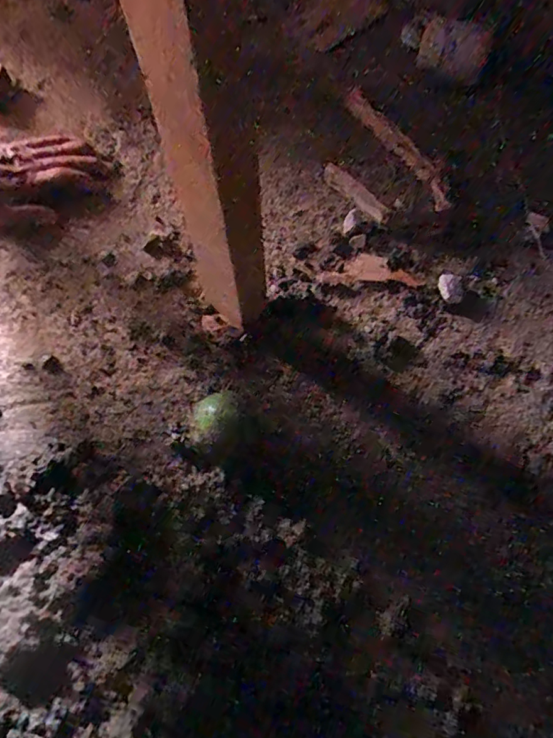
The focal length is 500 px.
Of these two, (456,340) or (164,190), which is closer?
(456,340)

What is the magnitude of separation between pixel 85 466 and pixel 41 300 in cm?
18.8

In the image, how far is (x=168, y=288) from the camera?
52.3 cm

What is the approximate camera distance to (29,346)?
1.646 ft

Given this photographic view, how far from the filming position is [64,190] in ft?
1.79

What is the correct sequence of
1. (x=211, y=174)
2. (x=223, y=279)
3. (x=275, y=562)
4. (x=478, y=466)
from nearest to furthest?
(x=275, y=562)
(x=478, y=466)
(x=223, y=279)
(x=211, y=174)

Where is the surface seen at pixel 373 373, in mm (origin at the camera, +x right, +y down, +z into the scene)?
(96, 4, 492)

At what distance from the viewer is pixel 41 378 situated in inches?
19.30

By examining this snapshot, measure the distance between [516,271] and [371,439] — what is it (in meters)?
0.23

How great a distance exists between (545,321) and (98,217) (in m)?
0.48

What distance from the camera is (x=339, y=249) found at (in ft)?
1.73

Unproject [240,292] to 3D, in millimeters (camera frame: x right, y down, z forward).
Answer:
(-37, -79, 515)

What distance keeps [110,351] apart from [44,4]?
0.45 metres

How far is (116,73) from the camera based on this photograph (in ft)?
1.89

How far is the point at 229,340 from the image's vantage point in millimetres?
500

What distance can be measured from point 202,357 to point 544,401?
0.33 m

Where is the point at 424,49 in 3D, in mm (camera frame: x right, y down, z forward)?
(65, -140, 217)

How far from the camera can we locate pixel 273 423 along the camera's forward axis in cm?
47.0

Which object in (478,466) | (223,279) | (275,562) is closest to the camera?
(275,562)

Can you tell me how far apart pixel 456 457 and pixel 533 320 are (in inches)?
6.24

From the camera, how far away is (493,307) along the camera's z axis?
0.49 meters

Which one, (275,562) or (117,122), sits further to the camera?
(117,122)

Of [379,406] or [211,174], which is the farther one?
[211,174]
